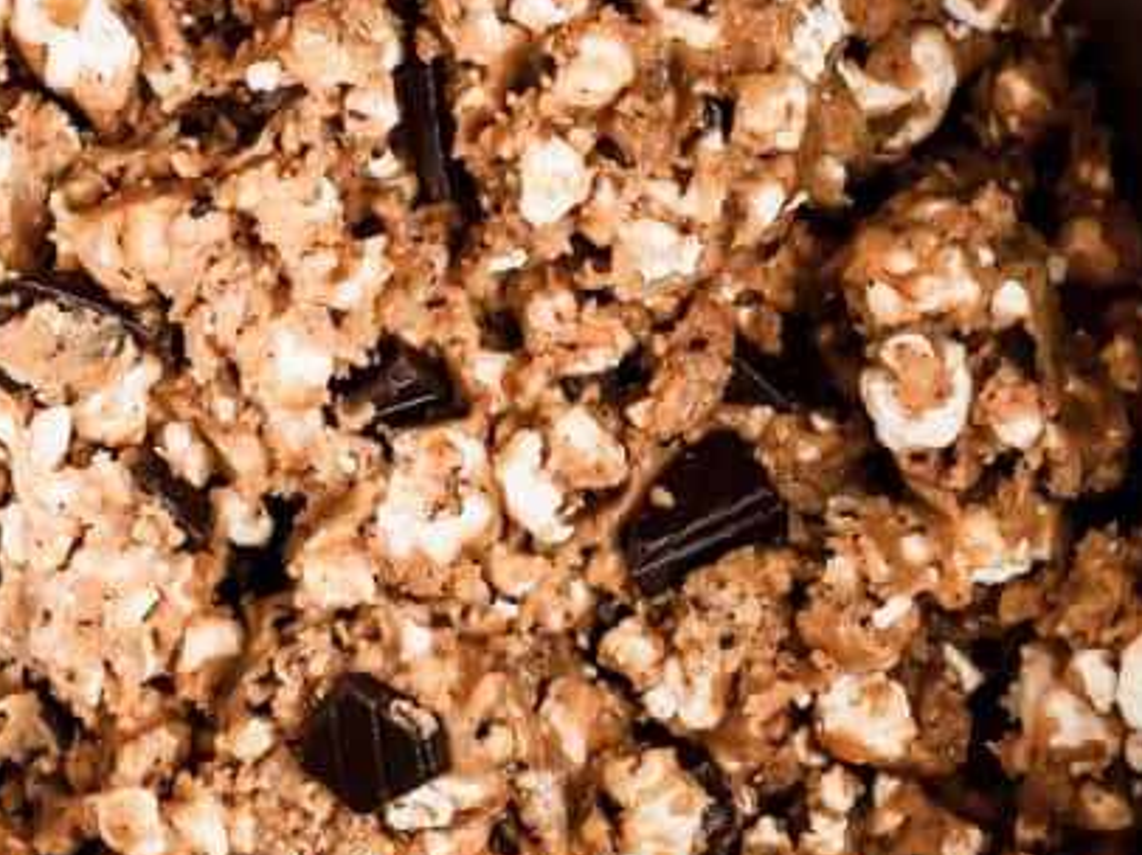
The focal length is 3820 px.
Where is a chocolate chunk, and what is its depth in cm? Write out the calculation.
Pixel: (701, 513)
Edge pixels: (634, 569), (760, 462)
Span in pixels = √((760 - 634)² + (569 - 462)²) = 165 px
Real span ≈ 1.8 cm
Distance = focal length · real span / span in pixels = 3820 · 1.8 / 165 = 41.7 cm
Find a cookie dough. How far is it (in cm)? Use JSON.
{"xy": [448, 459], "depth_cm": 42.0}
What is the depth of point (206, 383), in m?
0.425
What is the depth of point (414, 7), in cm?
42.9
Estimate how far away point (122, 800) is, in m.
0.423
